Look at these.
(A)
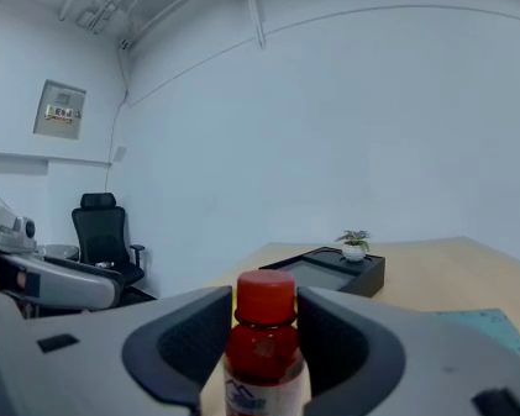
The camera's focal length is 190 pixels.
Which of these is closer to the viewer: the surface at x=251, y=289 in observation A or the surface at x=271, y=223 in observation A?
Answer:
surface at x=251, y=289 in observation A
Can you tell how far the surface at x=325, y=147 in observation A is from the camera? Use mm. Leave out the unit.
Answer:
920
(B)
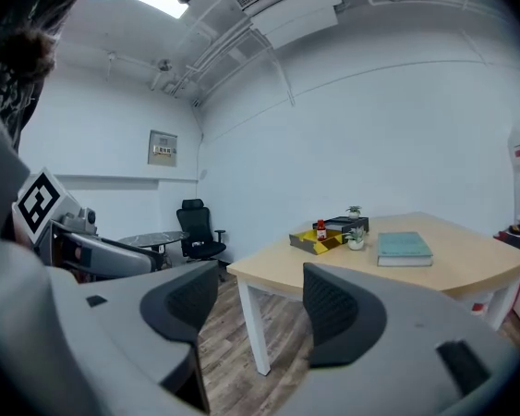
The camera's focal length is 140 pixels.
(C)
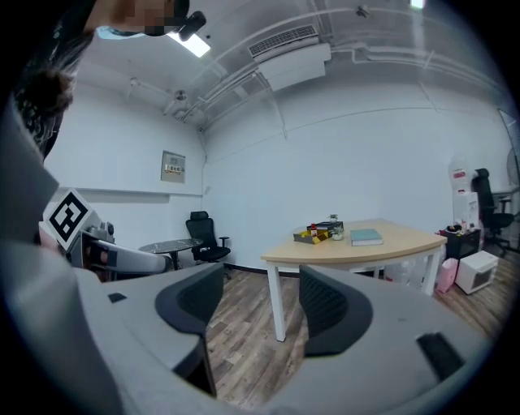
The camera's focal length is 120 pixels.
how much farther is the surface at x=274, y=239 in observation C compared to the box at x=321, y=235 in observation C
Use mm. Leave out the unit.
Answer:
1000
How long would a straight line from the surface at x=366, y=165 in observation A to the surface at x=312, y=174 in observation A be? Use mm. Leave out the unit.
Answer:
278
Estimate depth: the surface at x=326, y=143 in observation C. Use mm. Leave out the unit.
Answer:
1408
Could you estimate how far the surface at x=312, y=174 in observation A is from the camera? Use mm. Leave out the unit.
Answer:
961
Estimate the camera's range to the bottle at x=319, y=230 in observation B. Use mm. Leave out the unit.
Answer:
669
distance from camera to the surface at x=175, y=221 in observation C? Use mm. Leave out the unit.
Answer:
1917
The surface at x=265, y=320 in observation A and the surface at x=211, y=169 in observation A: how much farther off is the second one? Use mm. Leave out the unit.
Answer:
1151
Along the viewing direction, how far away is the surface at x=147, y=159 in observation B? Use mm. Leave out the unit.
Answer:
1674
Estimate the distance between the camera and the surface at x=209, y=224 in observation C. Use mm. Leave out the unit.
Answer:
2302
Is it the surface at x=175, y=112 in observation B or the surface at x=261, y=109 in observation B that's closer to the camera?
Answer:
surface at x=261, y=109 in observation B
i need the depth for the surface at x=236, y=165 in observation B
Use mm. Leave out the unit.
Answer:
1895
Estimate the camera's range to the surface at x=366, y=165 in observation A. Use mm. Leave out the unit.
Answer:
842
